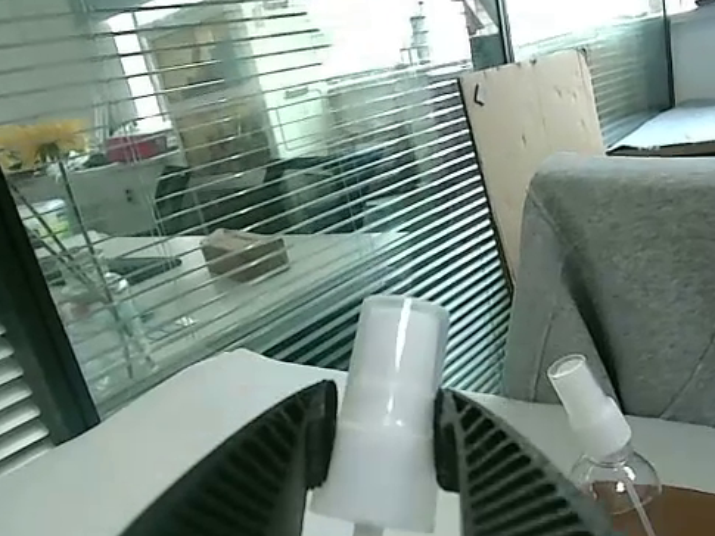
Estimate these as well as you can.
**Question:** what depth is the spot at <75, 134> at
(in m)
**Answer:** Approx. 0.876 m.

**Question:** Need depth of the spot at <159, 8> from the camera. (in m)
**Answer:** Approx. 0.969 m.

**Question:** If you stretched a string from the spot at <36, 168> straight to the spot at <75, 134>, how long would it be? (in m)
**Answer:** Approx. 0.070 m.

**Question:** What's the z-distance of the spot at <614, 480> from the camera? (in m)
**Answer:** Approx. 0.313 m.

**Question:** Estimate the distance from the camera to the spot at <36, 168>. (in m)
**Answer:** Approx. 0.836 m.

**Question:** Guess how far the spot at <185, 408> is from the lens. (in m)
**Answer:** Approx. 0.734 m.

**Question:** In the actual world, the spot at <159, 8> is how far from the spot at <453, 211>? (in m)
**Answer:** Approx. 0.729 m.

**Question:** Need the camera-distance difference: the spot at <453, 211> minus the spot at <305, 183>. (in m)
**Answer:** Approx. 0.302 m.

